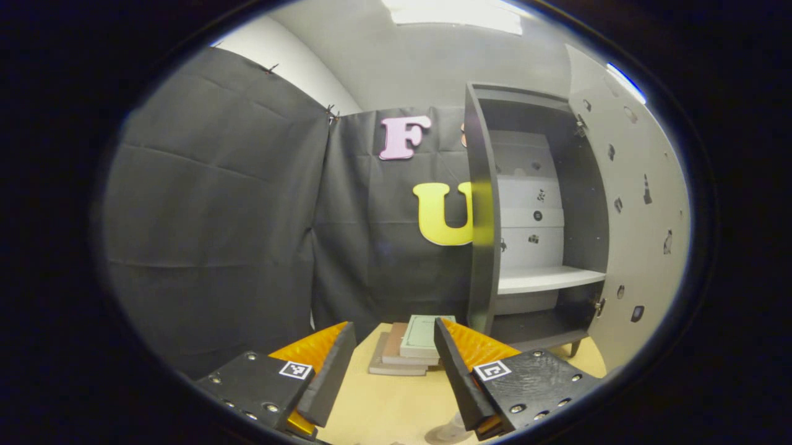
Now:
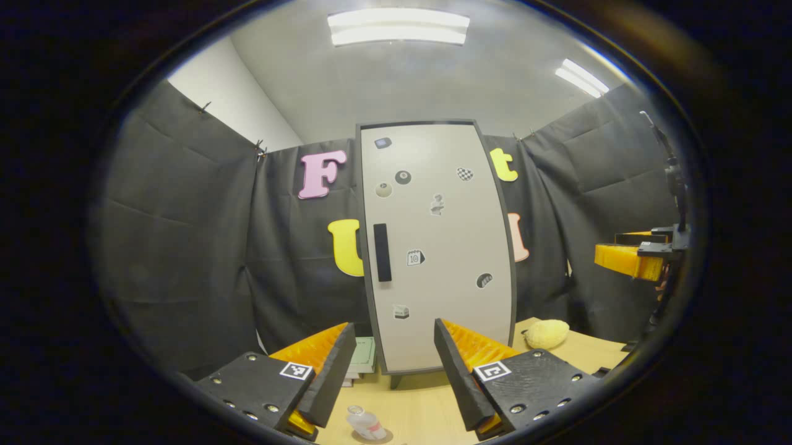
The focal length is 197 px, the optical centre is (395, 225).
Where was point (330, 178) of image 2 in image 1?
[415, 141]
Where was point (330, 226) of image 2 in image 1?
[416, 189]
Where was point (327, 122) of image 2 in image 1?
[394, 95]
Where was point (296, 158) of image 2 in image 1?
[375, 121]
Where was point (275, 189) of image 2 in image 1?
[352, 149]
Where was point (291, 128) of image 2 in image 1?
[354, 100]
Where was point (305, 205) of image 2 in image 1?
[387, 166]
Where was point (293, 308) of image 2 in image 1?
[361, 278]
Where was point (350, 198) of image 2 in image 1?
[437, 162]
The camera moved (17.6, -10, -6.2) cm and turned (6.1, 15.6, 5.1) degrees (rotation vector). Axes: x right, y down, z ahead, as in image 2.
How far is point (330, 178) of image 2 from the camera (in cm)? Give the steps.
In image 1: (415, 141)
Lens distortion: too large to triangulate
Estimated depth ≈ 111.4 cm
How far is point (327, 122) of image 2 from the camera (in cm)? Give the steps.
In image 1: (394, 95)
Lens distortion: too large to triangulate
Estimated depth ≈ 236.7 cm
